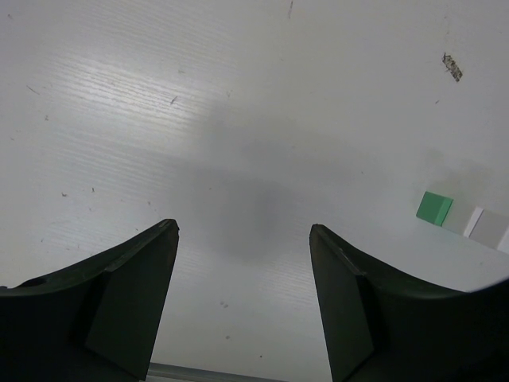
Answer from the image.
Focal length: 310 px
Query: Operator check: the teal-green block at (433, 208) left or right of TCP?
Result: right
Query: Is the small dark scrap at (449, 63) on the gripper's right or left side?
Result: right
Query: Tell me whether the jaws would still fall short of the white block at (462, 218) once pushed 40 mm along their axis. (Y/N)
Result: Y
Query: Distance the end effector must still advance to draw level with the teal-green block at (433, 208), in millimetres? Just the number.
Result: 112
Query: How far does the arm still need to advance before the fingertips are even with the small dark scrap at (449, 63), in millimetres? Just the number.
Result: 217
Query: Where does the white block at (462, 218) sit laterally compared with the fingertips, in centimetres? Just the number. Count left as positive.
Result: -20.2
